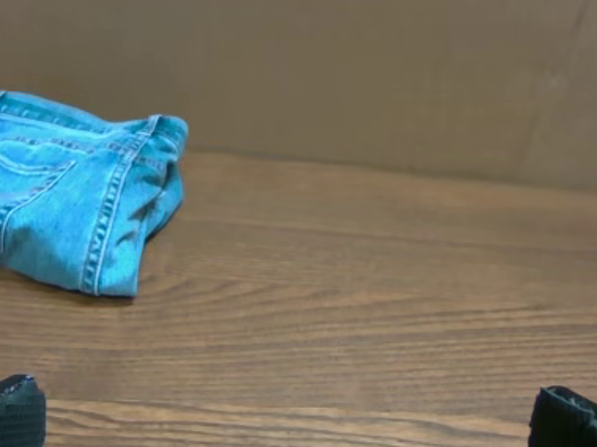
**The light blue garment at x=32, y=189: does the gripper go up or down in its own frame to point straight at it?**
down

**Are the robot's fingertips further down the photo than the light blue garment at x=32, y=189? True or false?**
true

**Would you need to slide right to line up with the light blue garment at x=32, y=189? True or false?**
false

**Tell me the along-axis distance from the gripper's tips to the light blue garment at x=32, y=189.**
28.2 cm

